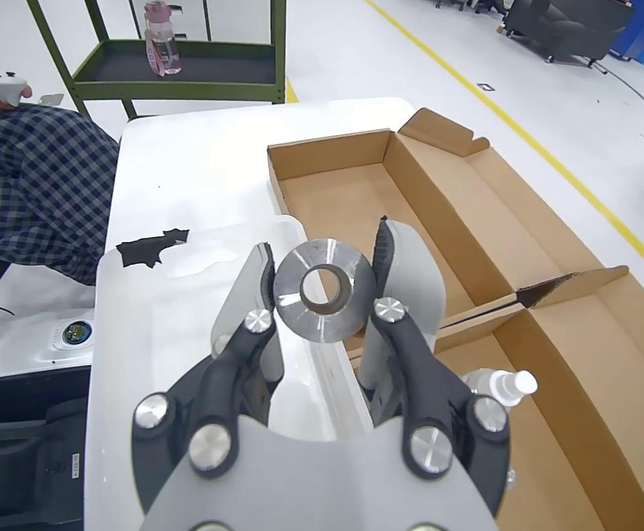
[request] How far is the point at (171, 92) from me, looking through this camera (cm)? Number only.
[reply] 88.4
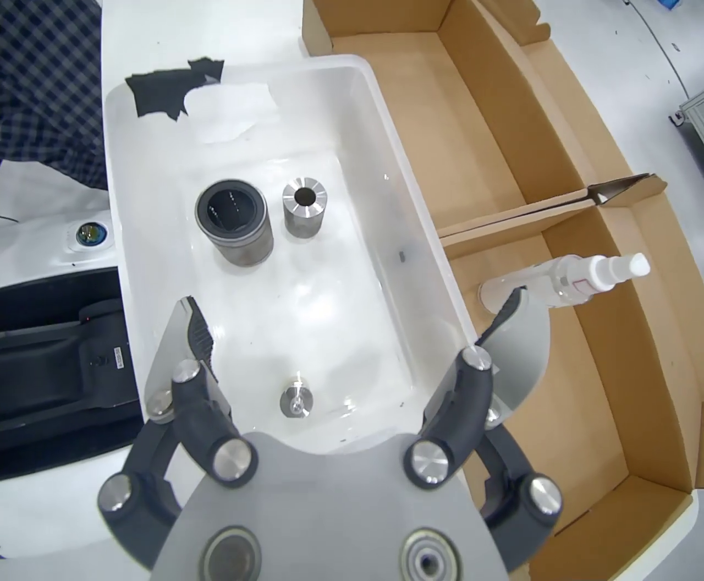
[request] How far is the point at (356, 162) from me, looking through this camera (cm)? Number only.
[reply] 25.6
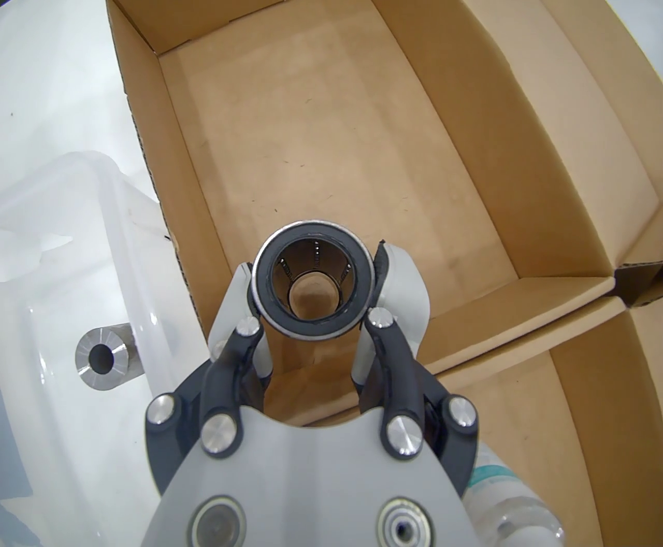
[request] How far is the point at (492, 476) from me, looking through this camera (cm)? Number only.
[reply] 10.1
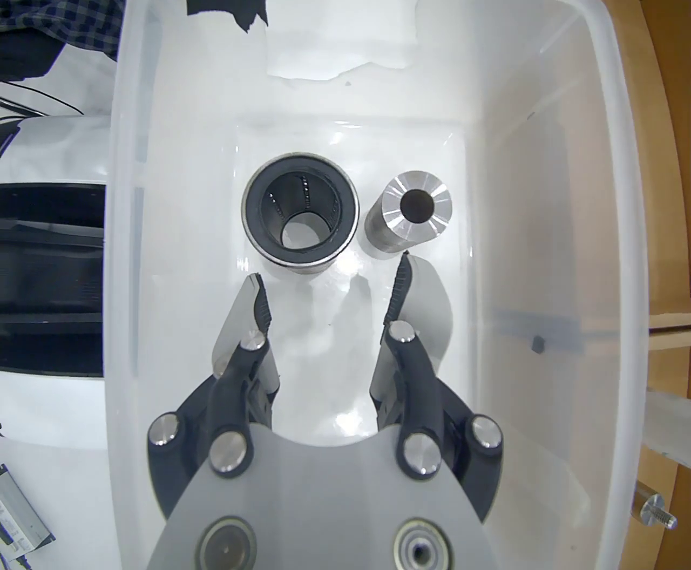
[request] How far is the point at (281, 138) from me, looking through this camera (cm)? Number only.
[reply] 17.9
